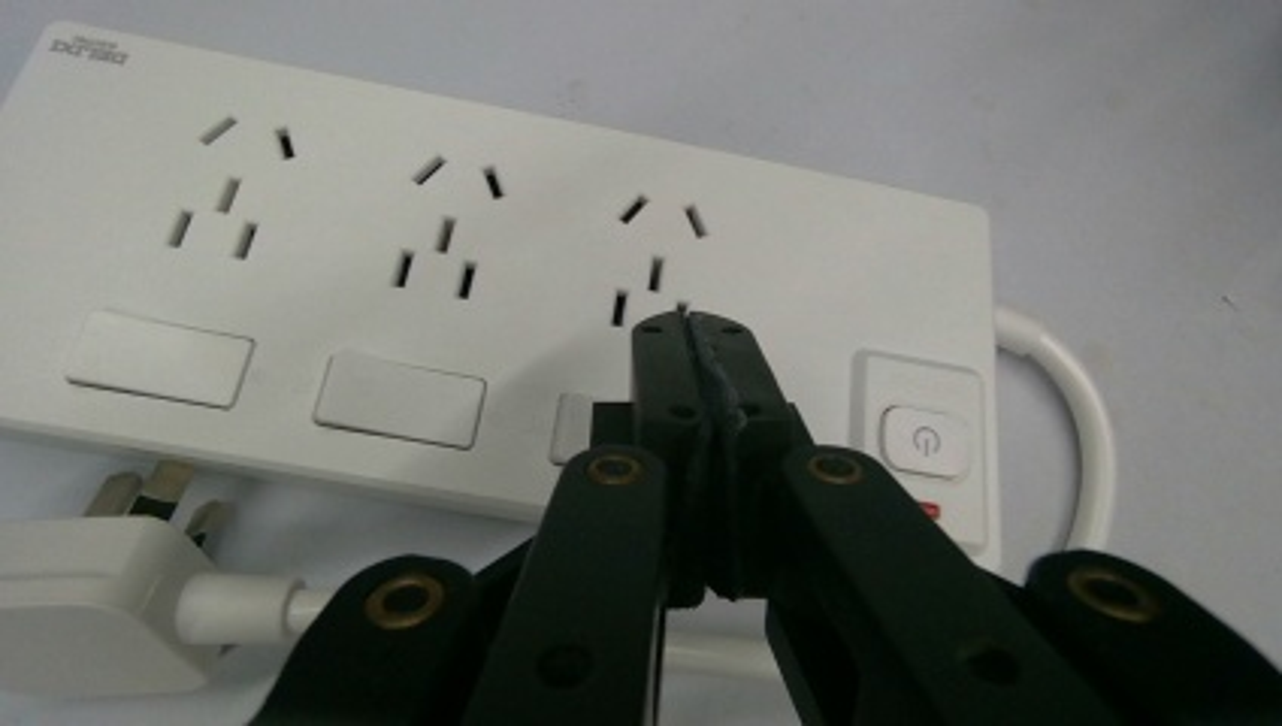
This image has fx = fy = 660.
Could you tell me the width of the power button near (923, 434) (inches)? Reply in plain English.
Edge to edge, the power button near (923, 434) spans 0.5 inches.
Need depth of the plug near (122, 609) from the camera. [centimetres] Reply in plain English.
Seen from the camera, the plug near (122, 609) lies at a depth of 9.8 centimetres.
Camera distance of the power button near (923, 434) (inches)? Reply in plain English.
Measured from the camera, the power button near (923, 434) is 5.2 inches away.
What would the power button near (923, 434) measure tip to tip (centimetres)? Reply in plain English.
The object referred to as the power button near (923, 434) is roughly 1.9 centimetres long.
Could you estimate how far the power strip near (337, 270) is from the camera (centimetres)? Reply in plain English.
The distance between the lens and the power strip near (337, 270) is 13.0 centimetres.
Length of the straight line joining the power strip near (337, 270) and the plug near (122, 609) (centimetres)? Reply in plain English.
The estimated distance from the plug near (122, 609) to the power strip near (337, 270) is 6.7 centimetres.
